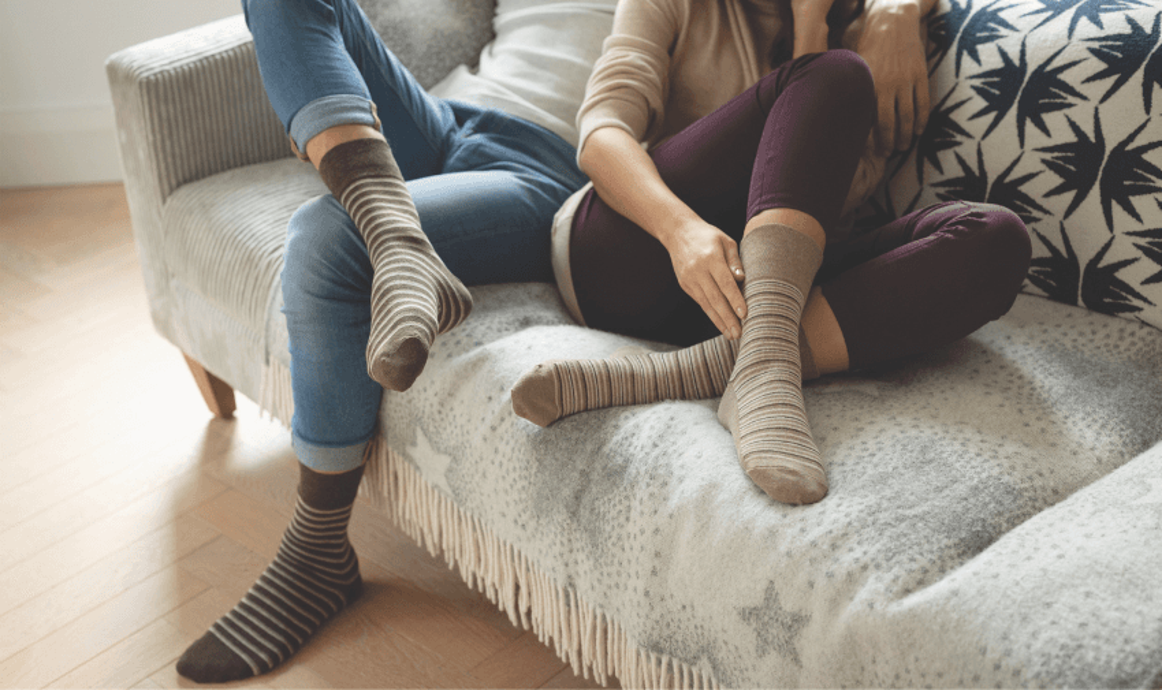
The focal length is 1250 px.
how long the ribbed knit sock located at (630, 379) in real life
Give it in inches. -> 14.9
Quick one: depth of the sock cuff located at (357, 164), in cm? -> 170.4
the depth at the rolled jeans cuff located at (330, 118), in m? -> 1.714
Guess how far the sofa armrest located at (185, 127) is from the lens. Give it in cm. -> 224.9
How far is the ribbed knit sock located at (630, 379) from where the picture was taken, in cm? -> 158.7
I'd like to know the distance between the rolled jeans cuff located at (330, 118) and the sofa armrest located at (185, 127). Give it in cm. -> 65.4
